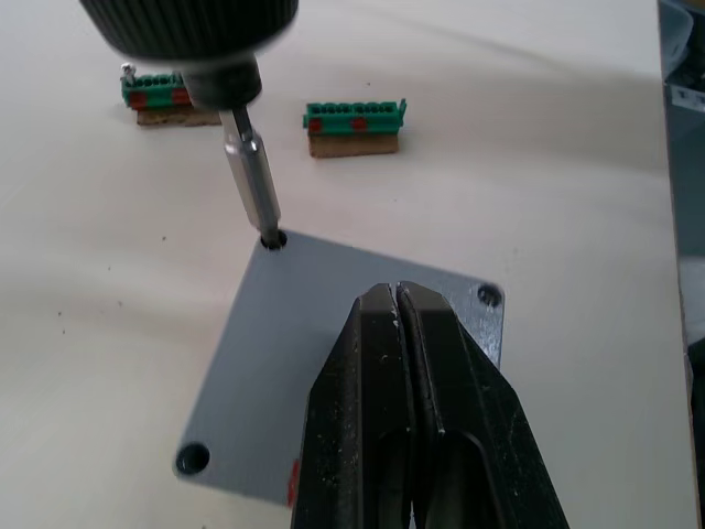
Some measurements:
Depth estimate for the spot at pixel (415,327), please. Give it in meters. Use a full sentence. The distance between the lens and the spot at pixel (415,327) is 0.072 metres.
Farther one, the spot at pixel (232,150) or the spot at pixel (492,292)? Use a full sentence. Of the spot at pixel (232,150) and the spot at pixel (492,292), the one with the larger depth is the spot at pixel (492,292).
Let me know the depth of the spot at pixel (664,254). Give it in meters. Use a full sentence. The spot at pixel (664,254) appears at a camera distance of 0.211 metres.
How much distance separates the camera from the spot at pixel (277,332)? Give it in meters. Use a full sentence. The camera depth at the spot at pixel (277,332) is 0.114 metres.
how far the spot at pixel (415,327) from the spot at pixel (232,150)
Give it in meters. Use a full sentence. The distance separating the spot at pixel (415,327) and the spot at pixel (232,150) is roughly 0.053 metres.
